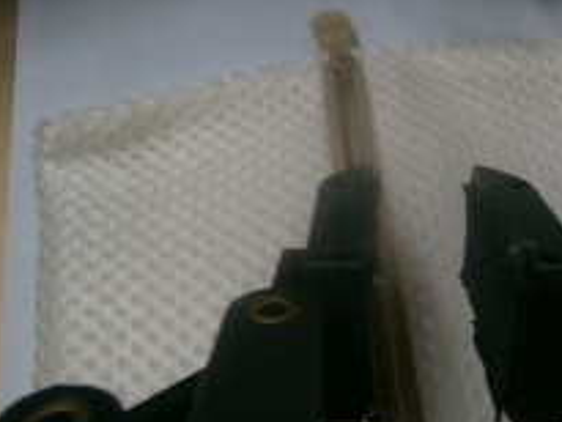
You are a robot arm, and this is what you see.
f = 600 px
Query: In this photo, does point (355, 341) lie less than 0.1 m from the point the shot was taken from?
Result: Yes.
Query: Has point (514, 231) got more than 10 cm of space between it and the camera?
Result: No.
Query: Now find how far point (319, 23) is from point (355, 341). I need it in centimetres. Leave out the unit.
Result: 11
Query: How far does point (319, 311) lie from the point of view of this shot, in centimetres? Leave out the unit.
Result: 7
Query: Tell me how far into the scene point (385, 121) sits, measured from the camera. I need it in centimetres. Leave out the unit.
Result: 15
